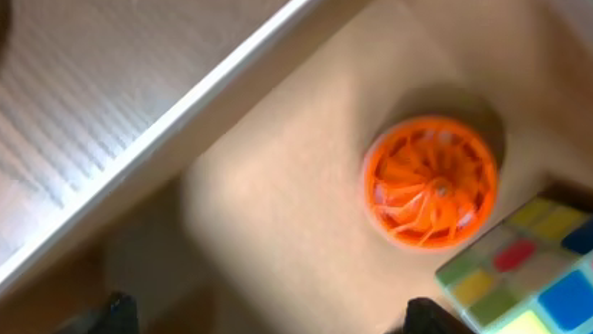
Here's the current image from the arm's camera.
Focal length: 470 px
Question: From the camera's point of view, how much farther is point (x=252, y=190) than point (x=467, y=136)?
Answer: 3 centimetres

Question: How far apart, point to point, are point (x=386, y=52) and point (x=557, y=159)?
Answer: 8 centimetres

Question: If you measured straight from point (x=252, y=190) to point (x=467, y=136) with a ruler, what would you get?
Answer: 9 centimetres

